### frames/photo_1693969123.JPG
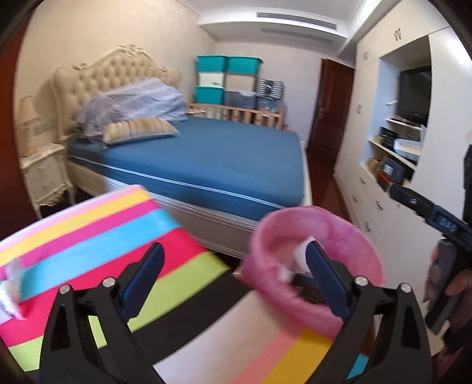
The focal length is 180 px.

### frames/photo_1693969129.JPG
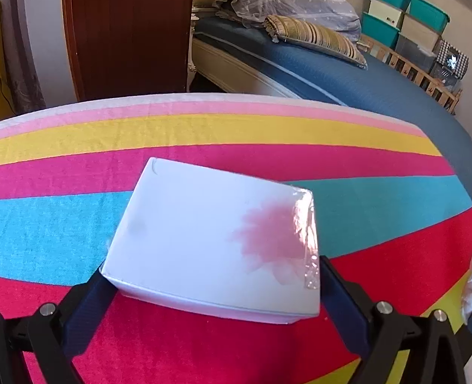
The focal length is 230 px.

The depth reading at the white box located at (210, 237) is 0.095 m.
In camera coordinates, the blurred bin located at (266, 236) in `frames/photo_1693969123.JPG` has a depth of 0.271 m.
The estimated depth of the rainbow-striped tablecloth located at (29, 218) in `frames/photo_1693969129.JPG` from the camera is 0.111 m.
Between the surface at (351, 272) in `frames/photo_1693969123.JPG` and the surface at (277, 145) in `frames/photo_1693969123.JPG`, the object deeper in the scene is the surface at (277, 145) in `frames/photo_1693969123.JPG`.
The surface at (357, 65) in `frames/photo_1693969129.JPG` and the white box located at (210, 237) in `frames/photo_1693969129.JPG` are 1.359 m apart.
